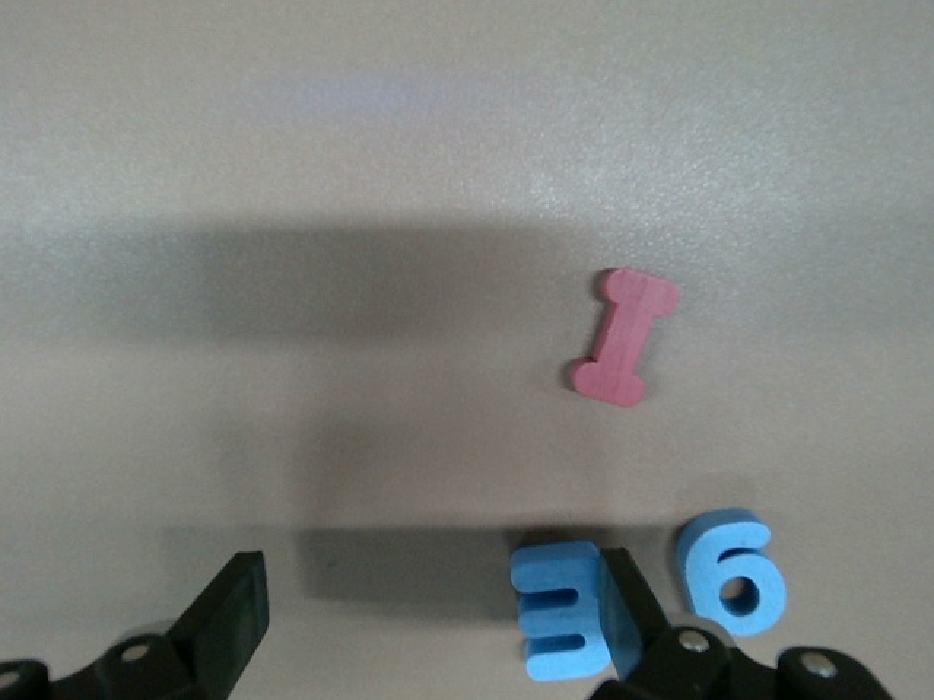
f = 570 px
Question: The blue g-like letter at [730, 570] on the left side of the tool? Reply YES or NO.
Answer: NO

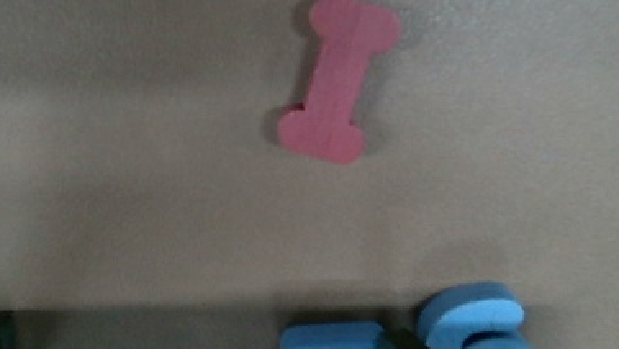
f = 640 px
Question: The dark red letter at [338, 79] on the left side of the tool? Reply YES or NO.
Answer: NO

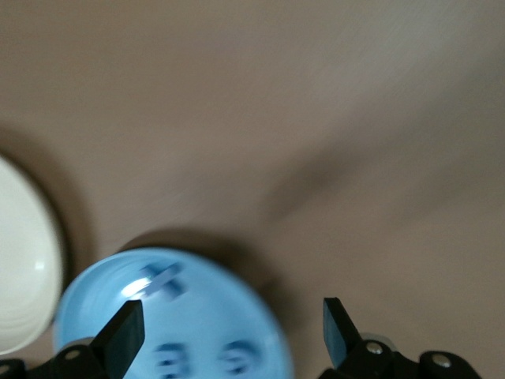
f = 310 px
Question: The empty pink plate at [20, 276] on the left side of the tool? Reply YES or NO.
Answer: YES

